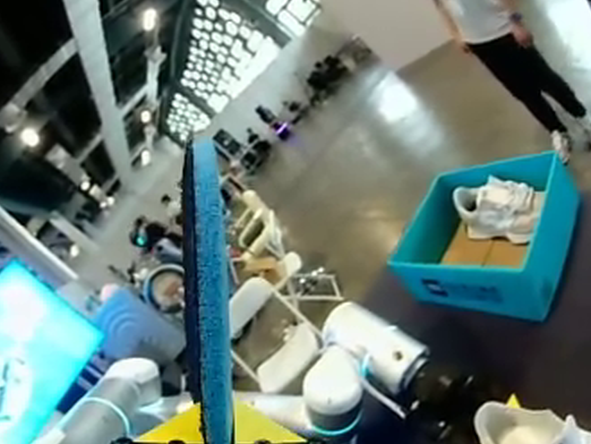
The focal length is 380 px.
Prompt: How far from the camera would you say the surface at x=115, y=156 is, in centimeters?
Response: 711.9

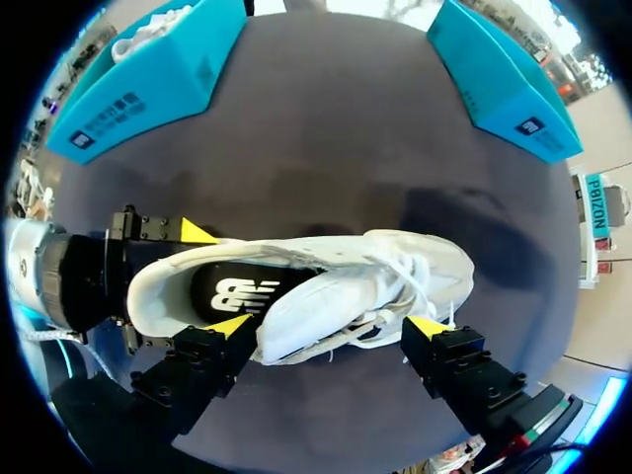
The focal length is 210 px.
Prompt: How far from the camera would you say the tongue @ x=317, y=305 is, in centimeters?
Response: 11.5

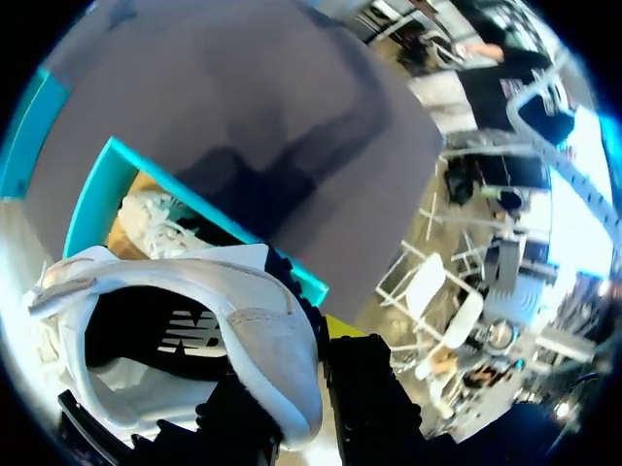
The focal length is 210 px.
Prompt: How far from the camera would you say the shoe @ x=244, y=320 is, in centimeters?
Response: 6.9

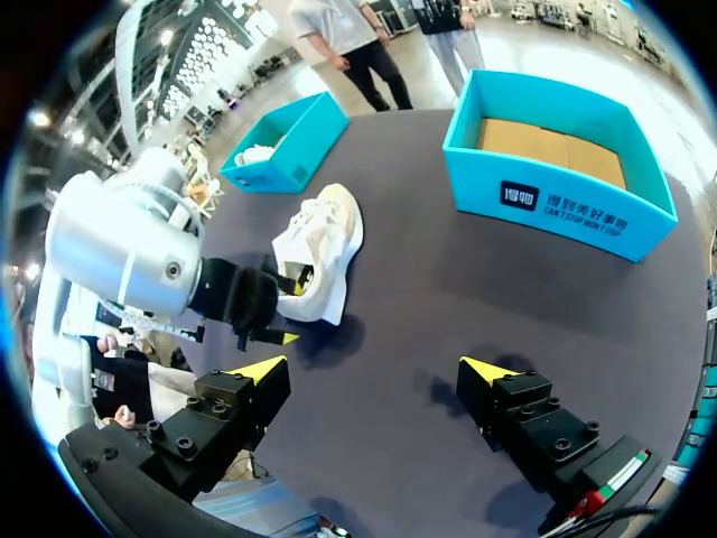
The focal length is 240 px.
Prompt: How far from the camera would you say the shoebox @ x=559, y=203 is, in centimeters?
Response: 23.5

